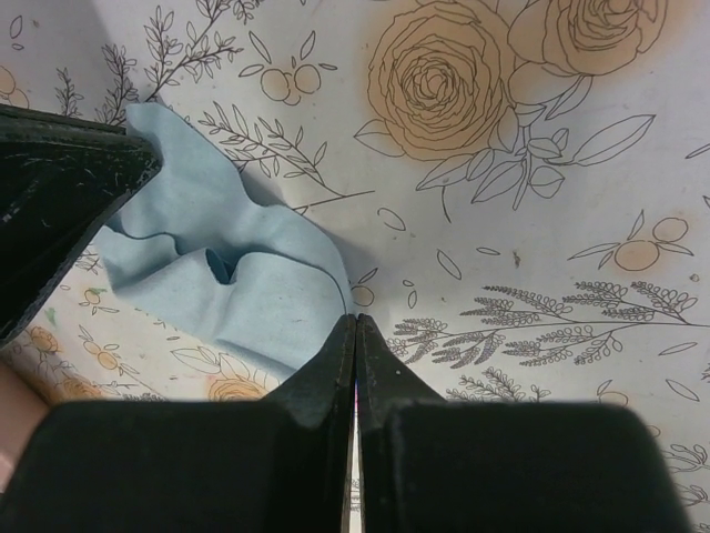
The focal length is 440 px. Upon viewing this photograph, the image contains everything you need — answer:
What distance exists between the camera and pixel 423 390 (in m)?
0.084

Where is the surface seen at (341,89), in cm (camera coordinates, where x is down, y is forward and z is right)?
(-5.3, 12.6, -0.5)

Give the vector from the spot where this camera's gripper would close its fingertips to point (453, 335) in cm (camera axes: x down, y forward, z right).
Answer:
(0.5, 1.2, 3.6)

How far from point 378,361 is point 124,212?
0.377 ft

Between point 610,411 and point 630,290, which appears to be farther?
point 630,290

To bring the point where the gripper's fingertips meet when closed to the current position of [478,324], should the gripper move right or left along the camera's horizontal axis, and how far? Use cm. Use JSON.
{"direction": "right", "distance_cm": 4.5}

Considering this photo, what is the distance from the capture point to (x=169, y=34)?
131 mm

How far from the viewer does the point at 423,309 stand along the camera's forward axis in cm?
15.8

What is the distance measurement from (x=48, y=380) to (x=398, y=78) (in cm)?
26.0

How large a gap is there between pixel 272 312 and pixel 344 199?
57 mm

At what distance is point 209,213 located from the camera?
0.156 m

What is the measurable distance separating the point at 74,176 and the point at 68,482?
11.6 centimetres

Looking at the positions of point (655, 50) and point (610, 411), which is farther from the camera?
point (655, 50)

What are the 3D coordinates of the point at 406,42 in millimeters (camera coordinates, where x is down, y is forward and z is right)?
(-61, 116, 13)

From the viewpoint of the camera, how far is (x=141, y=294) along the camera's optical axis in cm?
17.1

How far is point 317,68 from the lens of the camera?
0.410ft

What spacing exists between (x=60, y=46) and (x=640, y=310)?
0.680 feet

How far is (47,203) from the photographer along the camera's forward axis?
11.6 cm

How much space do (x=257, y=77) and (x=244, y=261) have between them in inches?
2.51

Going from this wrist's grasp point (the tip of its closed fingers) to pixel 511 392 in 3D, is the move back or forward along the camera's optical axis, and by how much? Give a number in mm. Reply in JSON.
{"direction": "forward", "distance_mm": 19}

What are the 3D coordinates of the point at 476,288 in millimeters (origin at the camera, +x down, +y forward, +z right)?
(6, 149, 40)

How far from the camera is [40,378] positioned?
0.251 metres

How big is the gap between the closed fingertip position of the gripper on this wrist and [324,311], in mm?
20

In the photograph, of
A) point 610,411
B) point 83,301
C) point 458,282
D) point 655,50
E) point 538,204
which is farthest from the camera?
point 83,301

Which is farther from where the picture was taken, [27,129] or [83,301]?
[83,301]

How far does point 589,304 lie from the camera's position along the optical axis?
0.141m

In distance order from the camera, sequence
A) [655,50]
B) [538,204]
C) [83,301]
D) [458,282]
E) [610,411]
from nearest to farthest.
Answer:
[610,411]
[655,50]
[538,204]
[458,282]
[83,301]
